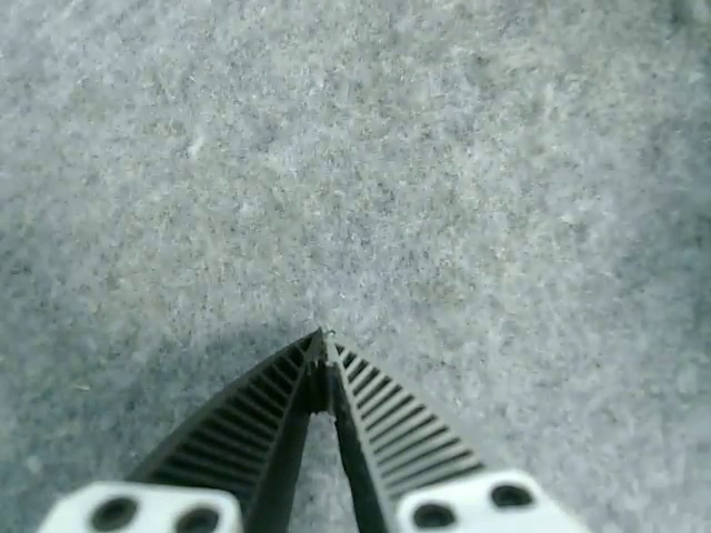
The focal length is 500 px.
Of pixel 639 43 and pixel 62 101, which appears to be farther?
pixel 62 101

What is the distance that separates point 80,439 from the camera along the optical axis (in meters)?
0.144

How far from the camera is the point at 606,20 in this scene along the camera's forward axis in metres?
0.139

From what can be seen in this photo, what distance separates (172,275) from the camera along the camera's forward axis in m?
0.146

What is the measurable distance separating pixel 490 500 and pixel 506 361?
6.2cm

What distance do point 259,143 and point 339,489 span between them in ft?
0.324

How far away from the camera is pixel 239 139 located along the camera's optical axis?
14.8 cm

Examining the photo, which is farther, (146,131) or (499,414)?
(146,131)

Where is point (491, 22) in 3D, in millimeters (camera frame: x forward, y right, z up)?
(143, 38, 70)

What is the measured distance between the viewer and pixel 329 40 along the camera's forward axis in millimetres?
148

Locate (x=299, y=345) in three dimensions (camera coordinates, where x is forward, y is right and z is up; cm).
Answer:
(12.3, -1.4, -1.9)

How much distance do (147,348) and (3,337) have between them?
0.046 meters

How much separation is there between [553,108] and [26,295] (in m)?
0.163

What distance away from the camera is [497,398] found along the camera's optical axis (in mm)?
130

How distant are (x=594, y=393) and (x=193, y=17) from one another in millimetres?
158

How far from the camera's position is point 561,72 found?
138 millimetres

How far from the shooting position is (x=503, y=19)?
14.2 cm

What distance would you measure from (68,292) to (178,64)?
0.250 feet

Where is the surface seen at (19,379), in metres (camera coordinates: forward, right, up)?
(0.149, -0.100, -0.033)

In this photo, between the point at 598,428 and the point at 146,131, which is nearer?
the point at 598,428

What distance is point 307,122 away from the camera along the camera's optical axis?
14.6cm
